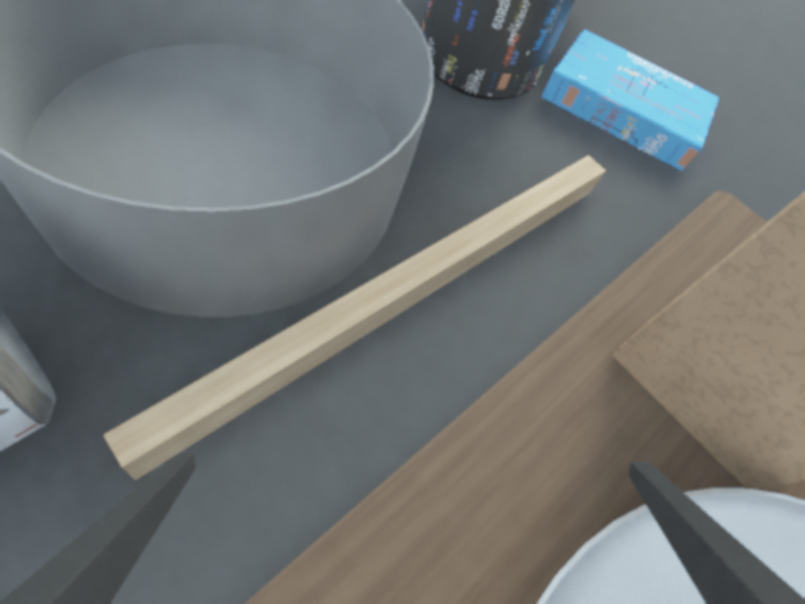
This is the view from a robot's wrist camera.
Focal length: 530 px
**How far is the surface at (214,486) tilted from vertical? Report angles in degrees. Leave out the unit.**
90

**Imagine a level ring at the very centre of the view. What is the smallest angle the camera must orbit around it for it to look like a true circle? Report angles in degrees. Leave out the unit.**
33

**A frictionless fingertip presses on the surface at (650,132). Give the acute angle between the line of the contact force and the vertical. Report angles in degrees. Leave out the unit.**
89

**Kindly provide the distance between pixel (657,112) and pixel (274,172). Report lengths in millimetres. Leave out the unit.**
189

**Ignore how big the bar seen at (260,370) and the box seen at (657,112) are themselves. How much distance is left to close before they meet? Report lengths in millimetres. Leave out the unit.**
45

